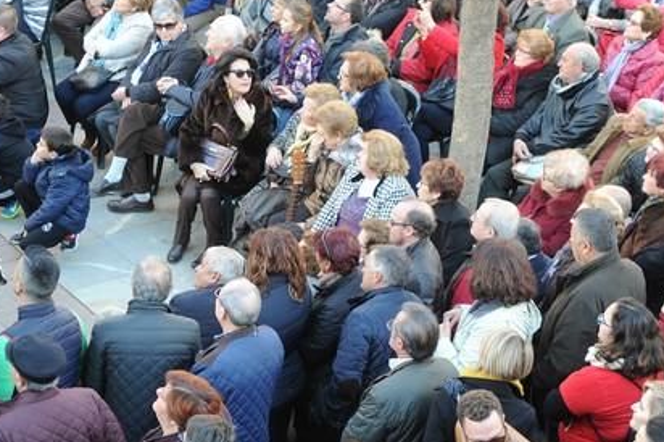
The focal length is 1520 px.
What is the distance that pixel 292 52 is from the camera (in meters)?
9.68

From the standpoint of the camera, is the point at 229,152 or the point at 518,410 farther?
the point at 229,152

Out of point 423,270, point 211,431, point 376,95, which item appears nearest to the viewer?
point 211,431

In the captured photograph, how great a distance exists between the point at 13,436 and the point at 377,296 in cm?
175

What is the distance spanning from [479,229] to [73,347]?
205cm

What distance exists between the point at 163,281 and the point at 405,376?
3.77 ft

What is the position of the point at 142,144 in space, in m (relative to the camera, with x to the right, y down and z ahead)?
(-1.25, -0.50, 9.99)

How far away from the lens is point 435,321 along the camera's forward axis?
622 centimetres

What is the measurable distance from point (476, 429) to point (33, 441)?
1.69 meters

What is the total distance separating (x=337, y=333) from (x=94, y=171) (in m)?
3.80

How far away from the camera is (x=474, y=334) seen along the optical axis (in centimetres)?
651

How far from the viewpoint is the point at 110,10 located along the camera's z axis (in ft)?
35.2

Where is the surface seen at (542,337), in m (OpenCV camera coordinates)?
(0.97, 0.54, 6.99)

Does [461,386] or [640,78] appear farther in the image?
[640,78]

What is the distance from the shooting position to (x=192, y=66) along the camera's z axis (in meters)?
9.83

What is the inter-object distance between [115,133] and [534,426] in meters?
4.81

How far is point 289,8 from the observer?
31.4 ft

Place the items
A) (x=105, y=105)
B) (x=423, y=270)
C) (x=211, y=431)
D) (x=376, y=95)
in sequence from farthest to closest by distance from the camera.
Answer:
(x=105, y=105)
(x=376, y=95)
(x=423, y=270)
(x=211, y=431)

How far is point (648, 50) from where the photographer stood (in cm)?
957

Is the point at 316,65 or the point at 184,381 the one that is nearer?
the point at 184,381

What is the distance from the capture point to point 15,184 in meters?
9.54

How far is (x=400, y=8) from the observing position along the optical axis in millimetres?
10753

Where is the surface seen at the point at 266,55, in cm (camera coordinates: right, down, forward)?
(-43, -107, 991)
